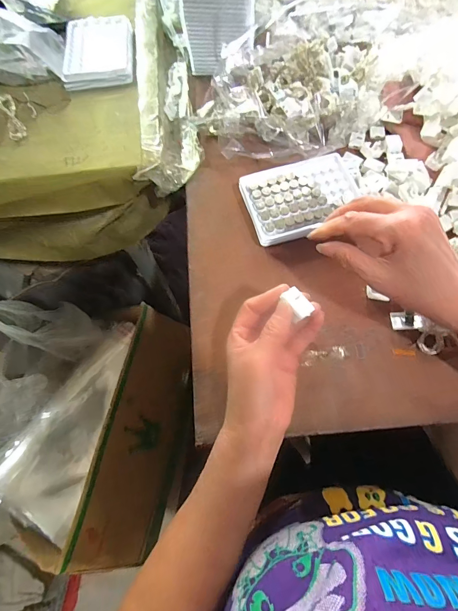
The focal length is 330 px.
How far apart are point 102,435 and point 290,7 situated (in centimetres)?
78.0

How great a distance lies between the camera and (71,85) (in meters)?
0.457

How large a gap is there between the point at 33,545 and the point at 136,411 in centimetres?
28.2

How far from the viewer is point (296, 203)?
1.259 feet

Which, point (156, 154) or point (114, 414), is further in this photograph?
point (114, 414)

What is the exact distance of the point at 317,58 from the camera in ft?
1.443

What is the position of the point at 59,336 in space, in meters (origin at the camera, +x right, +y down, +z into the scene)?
(-0.305, 0.056, 0.589)

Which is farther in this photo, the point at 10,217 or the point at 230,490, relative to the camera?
the point at 10,217

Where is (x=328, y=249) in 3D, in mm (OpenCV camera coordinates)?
(87, -49, 285)

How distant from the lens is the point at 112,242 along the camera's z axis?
20.88 inches

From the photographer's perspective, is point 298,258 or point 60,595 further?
point 60,595

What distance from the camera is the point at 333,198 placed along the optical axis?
0.388m

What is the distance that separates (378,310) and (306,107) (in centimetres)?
27.2

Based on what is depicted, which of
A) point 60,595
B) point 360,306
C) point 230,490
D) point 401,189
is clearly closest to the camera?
point 230,490

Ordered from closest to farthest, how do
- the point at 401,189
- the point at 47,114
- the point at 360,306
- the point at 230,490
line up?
the point at 230,490 < the point at 360,306 < the point at 401,189 < the point at 47,114

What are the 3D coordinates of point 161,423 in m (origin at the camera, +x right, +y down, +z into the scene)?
(-0.125, 0.217, 0.604)

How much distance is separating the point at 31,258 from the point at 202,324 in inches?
15.98

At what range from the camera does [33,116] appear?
443mm

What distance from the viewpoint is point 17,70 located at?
44.7 centimetres

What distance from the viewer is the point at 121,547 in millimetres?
518

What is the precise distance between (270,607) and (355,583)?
2.71 inches

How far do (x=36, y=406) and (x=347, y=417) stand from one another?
0.562 meters

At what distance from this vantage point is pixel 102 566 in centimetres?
49.7
